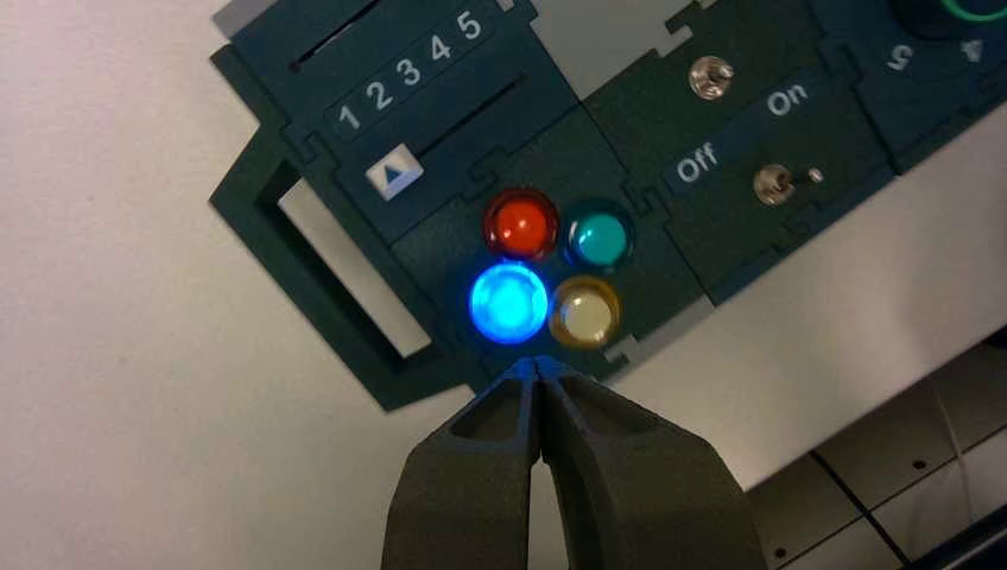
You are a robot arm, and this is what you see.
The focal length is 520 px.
**Suppose someone rolled the white slider near (396,172) directly at the teal button near (600,238). Would it head toward the left or right of the photo?**
Right

**Measuring how far the white slider near (396,172) is from the yellow button near (584,311), with the tape's end hooked on the yellow button near (584,311), which way does the tape run across the photo: right or left?**
Left

